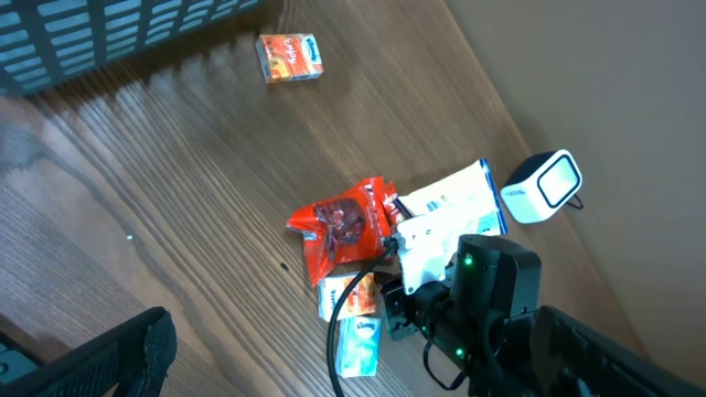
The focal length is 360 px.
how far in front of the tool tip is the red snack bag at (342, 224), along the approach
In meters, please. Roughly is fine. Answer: roughly 0.30 meters
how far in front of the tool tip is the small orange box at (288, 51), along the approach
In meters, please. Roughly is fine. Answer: roughly 0.40 meters
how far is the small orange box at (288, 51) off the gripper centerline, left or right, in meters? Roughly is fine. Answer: left 0.08 meters
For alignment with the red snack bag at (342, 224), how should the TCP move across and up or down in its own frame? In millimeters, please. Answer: left 13 millimeters, down 144 millimeters
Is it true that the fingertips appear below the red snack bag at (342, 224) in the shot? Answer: yes
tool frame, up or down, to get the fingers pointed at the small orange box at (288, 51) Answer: up
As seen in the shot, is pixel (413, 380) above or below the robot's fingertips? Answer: below
